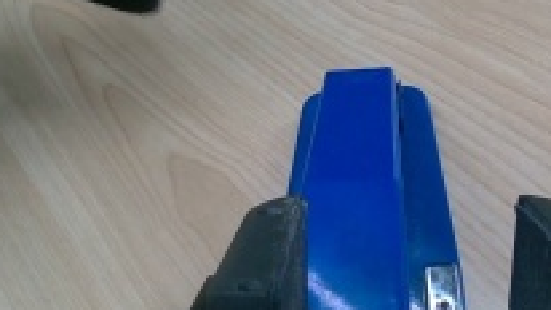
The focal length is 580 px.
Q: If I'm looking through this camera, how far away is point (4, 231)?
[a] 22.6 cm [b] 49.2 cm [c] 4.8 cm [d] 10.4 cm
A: [a]
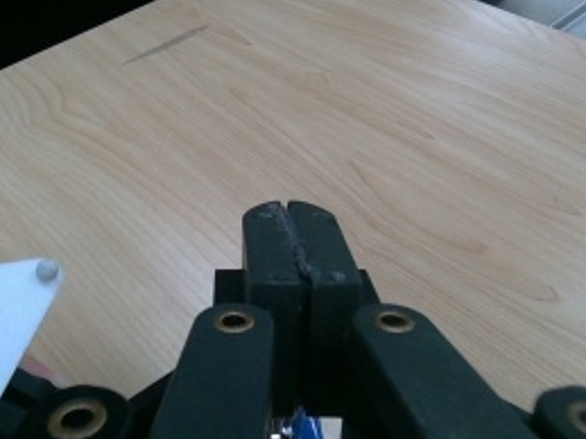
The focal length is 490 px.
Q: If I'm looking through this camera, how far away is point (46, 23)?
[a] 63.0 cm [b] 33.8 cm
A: [a]
